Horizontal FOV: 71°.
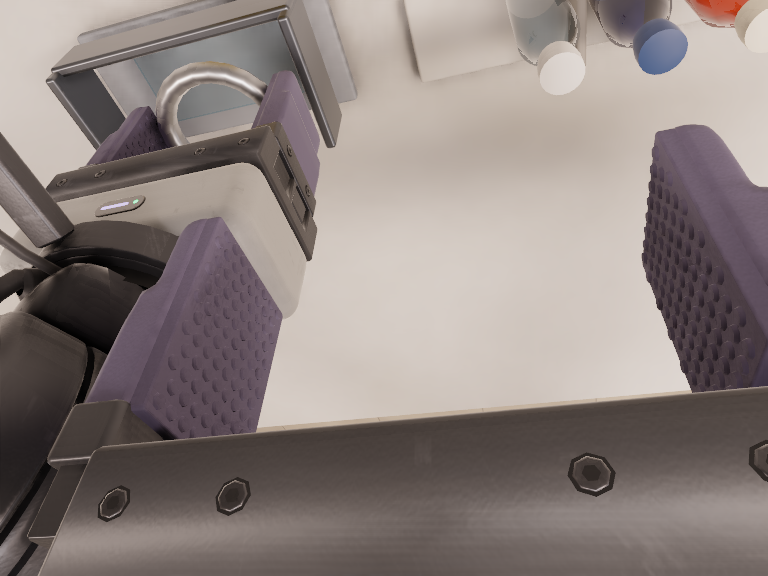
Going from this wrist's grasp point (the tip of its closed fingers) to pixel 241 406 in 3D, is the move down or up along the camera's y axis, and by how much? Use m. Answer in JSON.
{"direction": "down", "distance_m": 0.039}

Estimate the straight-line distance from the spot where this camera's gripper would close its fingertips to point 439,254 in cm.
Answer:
31.2

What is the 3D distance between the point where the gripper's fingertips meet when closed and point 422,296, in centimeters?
35.0

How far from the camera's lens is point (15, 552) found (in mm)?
109

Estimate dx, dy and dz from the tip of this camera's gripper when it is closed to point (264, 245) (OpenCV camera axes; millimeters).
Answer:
(-52, -2, 48)

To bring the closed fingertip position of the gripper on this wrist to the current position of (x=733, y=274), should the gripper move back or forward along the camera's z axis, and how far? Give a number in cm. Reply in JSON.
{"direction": "back", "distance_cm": 5.1}

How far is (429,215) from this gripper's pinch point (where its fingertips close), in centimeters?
28.5

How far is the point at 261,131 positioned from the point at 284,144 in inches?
0.61

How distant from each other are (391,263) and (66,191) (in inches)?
10.91

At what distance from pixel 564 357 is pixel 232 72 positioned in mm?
417

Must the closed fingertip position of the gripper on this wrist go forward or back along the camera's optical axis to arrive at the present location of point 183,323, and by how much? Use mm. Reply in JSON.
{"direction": "back", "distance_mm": 23}

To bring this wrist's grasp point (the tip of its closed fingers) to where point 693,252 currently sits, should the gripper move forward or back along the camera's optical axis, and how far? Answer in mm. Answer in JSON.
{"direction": "back", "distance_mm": 38}

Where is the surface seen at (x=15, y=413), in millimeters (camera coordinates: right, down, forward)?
(-76, 26, 111)

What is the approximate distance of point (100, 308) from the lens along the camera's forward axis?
15.4cm

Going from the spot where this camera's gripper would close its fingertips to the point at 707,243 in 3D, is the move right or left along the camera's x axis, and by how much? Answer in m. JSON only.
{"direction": "right", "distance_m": 0.040}

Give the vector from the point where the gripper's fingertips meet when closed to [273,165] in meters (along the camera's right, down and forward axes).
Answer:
(-0.052, -0.033, 0.066)

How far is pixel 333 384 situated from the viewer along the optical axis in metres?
0.592

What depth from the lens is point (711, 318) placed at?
9.0 centimetres

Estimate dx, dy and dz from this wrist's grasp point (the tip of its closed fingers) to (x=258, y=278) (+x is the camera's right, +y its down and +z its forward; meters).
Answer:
(-0.045, 0.009, 0.011)

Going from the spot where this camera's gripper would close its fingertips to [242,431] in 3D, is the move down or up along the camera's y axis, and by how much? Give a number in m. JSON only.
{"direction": "down", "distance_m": 0.044}
